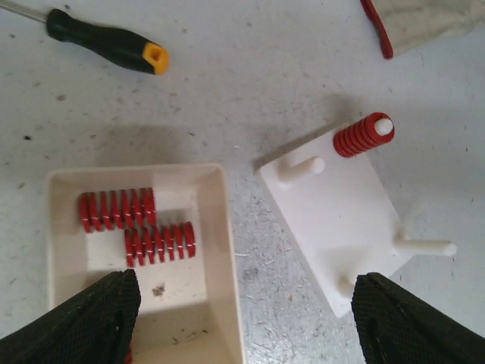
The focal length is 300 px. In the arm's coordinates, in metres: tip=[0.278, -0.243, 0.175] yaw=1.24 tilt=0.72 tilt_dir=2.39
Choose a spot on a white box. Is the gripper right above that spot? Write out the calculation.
White box: at (220, 227)
Going straight down, the gripper lands at: (185, 262)
Offset right in the picture ~ 0.017 m
Offset up in the picture ~ 0.027 m
Picture right, in the arm's axes = (cos(yaw), sin(yaw)) = (cos(1.24), sin(1.24)) = (0.325, 0.946)
Picture up, in the arm's axes = (-sin(yaw), cos(yaw)) = (-0.946, 0.325)
Move = offset right * picture right + offset up * picture up = 0.017 * (0.325, 0.946) + 0.027 * (-0.946, 0.325) = (-0.020, 0.025) m
New position = tip + move = (0.278, -0.243) + (-0.020, 0.025) = (0.258, -0.218) m
Distance to move = sqrt((-0.020)**2 + 0.025**2) = 0.032 m
Lined up (within 0.02 m)? 0.032 >= 0.02, so no
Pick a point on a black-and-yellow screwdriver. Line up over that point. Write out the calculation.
Black-and-yellow screwdriver: at (106, 45)
Going straight down, the gripper lands at: (185, 262)
Offset right in the picture ~ -0.073 m
Offset up in the picture ~ 0.175 m
Picture right, in the arm's axes = (cos(yaw), sin(yaw)) = (cos(1.24), sin(1.24)) = (0.325, 0.946)
Picture up, in the arm's axes = (-sin(yaw), cos(yaw)) = (-0.946, 0.325)
Move = offset right * picture right + offset up * picture up = -0.073 * (0.325, 0.946) + 0.175 * (-0.946, 0.325) = (-0.189, -0.012) m
New position = tip + move = (0.278, -0.243) + (-0.189, -0.012) = (0.089, -0.255) m
Distance to move = sqrt((-0.189)**2 + (-0.012)**2) = 0.189 m
Lined up already (within 0.02 m)? 0.189 >= 0.02, so no
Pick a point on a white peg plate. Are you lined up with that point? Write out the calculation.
White peg plate: at (341, 220)
Going straight down, the gripper lands at: (185, 262)
Offset right in the picture ~ 0.150 m
Offset up in the picture ~ 0.038 m
Picture right, in the arm's axes = (cos(yaw), sin(yaw)) = (cos(1.24), sin(1.24)) = (0.325, 0.946)
Picture up, in the arm's axes = (-sin(yaw), cos(yaw)) = (-0.946, 0.325)
Move = offset right * picture right + offset up * picture up = 0.150 * (0.325, 0.946) + 0.038 * (-0.946, 0.325) = (0.013, 0.154) m
New position = tip + move = (0.278, -0.243) + (0.013, 0.154) = (0.291, -0.089) m
Distance to move = sqrt(0.013**2 + 0.154**2) = 0.155 m
Lined up (within 0.02 m)? 0.155 >= 0.02, so no
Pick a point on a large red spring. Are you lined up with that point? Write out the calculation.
Large red spring: at (362, 136)
Going straight down, the gripper lands at: (185, 262)
Offset right in the picture ~ 0.146 m
Offset up in the picture ~ 0.109 m
Picture right, in the arm's axes = (cos(yaw), sin(yaw)) = (cos(1.24), sin(1.24)) = (0.325, 0.946)
Picture up, in the arm's axes = (-sin(yaw), cos(yaw)) = (-0.946, 0.325)
Move = offset right * picture right + offset up * picture up = 0.146 * (0.325, 0.946) + 0.109 * (-0.946, 0.325) = (-0.056, 0.174) m
New position = tip + move = (0.278, -0.243) + (-0.056, 0.174) = (0.222, -0.069) m
Distance to move = sqrt((-0.056)**2 + 0.174**2) = 0.183 m
Lined up (within 0.02 m)? 0.183 >= 0.02, so no
